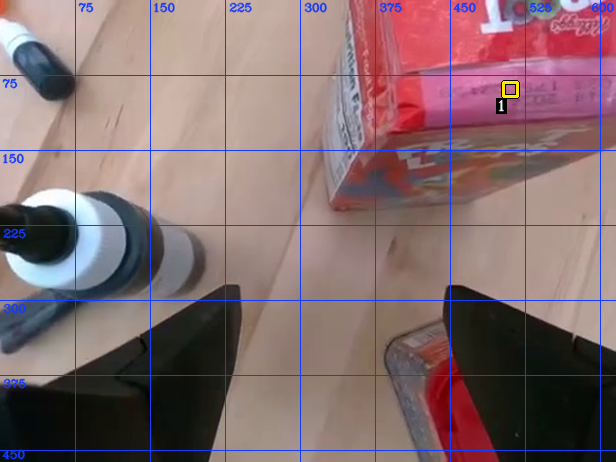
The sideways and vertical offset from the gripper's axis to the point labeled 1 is 32 millimeters to the right and 54 millimeters up.
